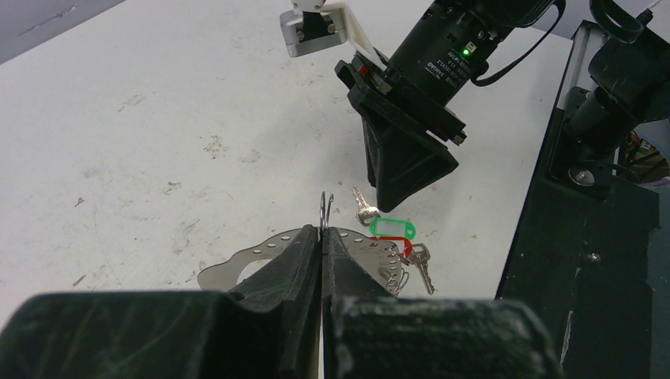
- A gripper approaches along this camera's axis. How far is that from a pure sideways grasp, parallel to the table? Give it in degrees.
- 56 deg
